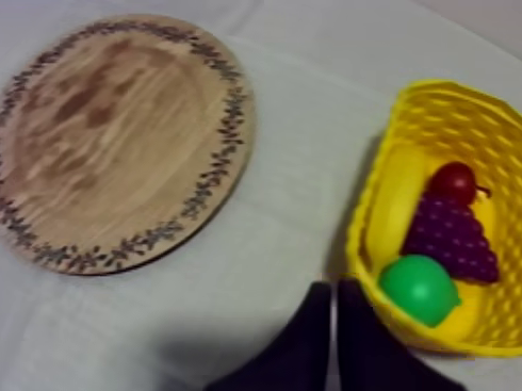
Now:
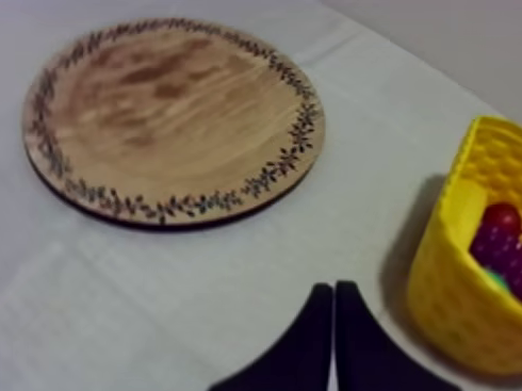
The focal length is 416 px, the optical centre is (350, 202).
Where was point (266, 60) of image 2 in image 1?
[188, 44]
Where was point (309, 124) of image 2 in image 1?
[238, 114]
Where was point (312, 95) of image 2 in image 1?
[239, 75]
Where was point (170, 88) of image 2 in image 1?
[101, 112]
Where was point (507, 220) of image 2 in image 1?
[458, 183]
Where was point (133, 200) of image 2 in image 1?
[92, 253]
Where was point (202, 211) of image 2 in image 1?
[150, 247]
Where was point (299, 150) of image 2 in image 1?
[231, 151]
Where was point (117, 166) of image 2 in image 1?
[71, 219]
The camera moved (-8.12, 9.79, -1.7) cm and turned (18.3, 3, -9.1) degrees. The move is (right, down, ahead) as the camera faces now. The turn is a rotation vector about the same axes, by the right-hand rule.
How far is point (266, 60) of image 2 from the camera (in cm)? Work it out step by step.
Same point in image 1: (188, 44)
Lens distortion: too large to triangulate
Estimated depth ≈ 45.2 cm
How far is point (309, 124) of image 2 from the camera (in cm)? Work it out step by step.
Same point in image 1: (238, 114)
Lens distortion: small
Without the rotation = (238, 114) rotated by (-18.3, -3, 9.1) degrees = (222, 229)
Parallax in y = 229 - 124 = 105 px
Pixels from centre = 229 - 202 = 27 px
Depth = (focal length * move down - pixels from centre * move ahead) / parallax = (416 * 9.79 - 27 * (-1.7)) / 105 = (4072.64 - (-45.9)) / 105 = 4118.54 / 105 = 39.2 cm
